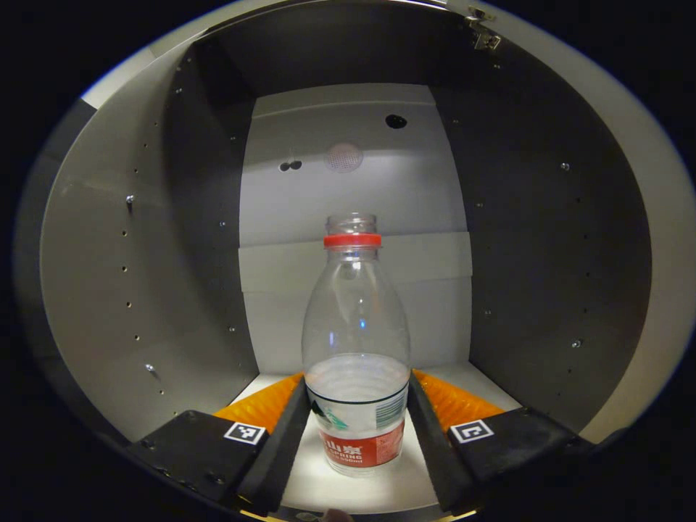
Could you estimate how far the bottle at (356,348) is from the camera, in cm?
Approximately 10.4 cm.
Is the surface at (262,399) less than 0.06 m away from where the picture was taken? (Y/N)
N.
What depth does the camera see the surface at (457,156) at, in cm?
Roughly 33.2 cm from the viewpoint.
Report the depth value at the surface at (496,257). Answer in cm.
It's roughly 25.7 cm from the lens.
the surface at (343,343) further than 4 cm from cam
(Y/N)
Y.
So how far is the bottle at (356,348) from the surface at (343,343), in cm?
Best guess: 0.7 cm.
